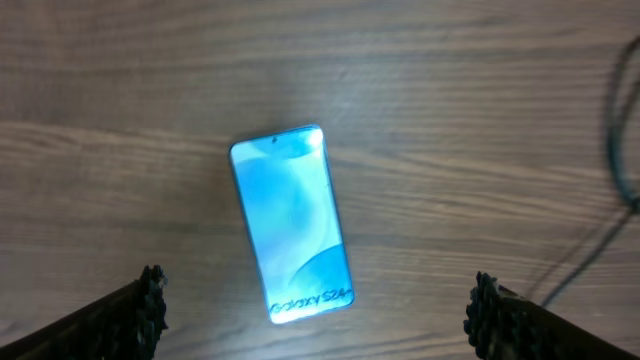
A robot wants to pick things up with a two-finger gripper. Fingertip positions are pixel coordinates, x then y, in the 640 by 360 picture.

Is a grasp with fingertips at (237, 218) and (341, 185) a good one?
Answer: Yes

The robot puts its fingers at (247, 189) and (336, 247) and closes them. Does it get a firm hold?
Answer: No

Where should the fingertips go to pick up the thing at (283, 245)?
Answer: [[242, 240], [346, 216]]

